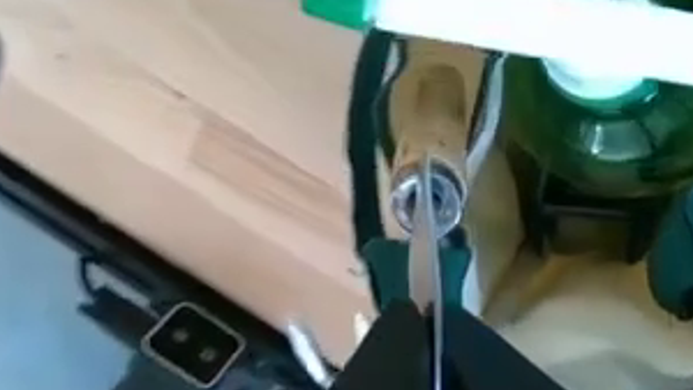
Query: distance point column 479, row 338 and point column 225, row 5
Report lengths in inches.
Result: They're about 11.5 in apart.
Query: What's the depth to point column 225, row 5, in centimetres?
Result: 35.3 cm, roughly.
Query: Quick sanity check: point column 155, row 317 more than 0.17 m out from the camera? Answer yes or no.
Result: Yes
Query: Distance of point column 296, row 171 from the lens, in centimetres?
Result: The camera is 37.6 cm from point column 296, row 171.
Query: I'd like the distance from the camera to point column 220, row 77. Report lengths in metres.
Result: Somewhere near 0.368 m.
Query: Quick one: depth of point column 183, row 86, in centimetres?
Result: The depth is 37.7 cm.
